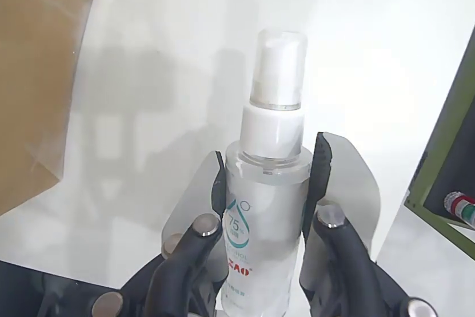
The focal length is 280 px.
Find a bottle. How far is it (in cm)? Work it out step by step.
Position in the image: (267, 165)
Edges: (226, 173), (307, 184)
Span in pixels = sqrt((307 - 226)**2 + (184 - 173)**2) = 82 px
Actual span ~ 3.3 cm
Distance = focal length * actual span / span in pixels = 280 * 3.3 / 82 = 11.3 cm
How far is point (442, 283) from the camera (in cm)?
98.8
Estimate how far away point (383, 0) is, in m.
0.164
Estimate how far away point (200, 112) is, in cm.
17.9
